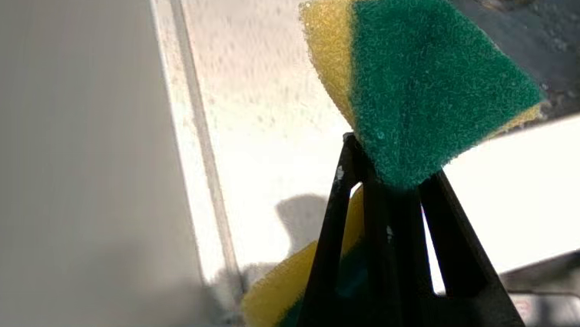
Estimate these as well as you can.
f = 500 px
Input: Depth reading at pixel 279,241? (in centimeters)
Output: The z-distance from the camera to pixel 279,241 is 35.8 cm.
Input: i need the depth for pixel 490,215
(in centimeters)
Output: Pixel 490,215 sits 35.2 cm from the camera.
Input: What's the camera depth reading for pixel 292,158? (in centimeters)
Output: The depth at pixel 292,158 is 37.8 cm.
Input: Quick one: how much further out is pixel 211,69 than pixel 482,203? (in centimeters)
Output: The depth gap between pixel 482,203 and the farther pixel 211,69 is 5.7 cm.
Input: Going by depth from the camera, is pixel 303,231 the nearer one relative to the tabletop seen at 250,35? (Y/N)
Output: Y
